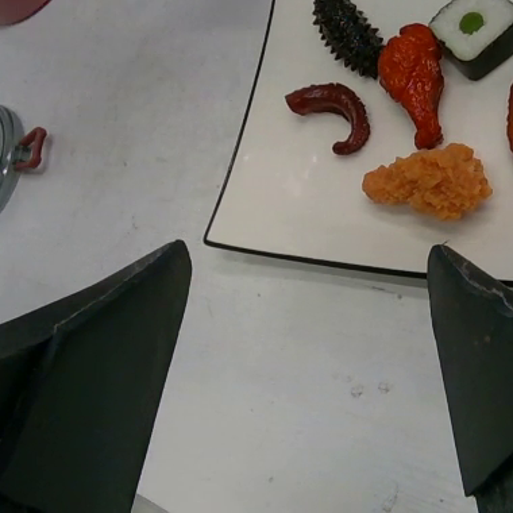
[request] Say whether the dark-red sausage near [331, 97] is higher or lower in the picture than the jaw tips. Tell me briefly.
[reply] In the picture, the dark-red sausage near [331, 97] appears higher than the jaw tips.
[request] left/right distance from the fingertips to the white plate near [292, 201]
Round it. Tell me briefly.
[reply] 2 centimeters left to line up with the white plate.
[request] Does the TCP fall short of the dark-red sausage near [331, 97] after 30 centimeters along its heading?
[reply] no
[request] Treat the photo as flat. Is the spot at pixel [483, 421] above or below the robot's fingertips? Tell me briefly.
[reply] The spot at pixel [483, 421] appears below the robot's fingertips in the photo.
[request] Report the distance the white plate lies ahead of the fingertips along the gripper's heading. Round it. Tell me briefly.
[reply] Approximately 12 centimeters.
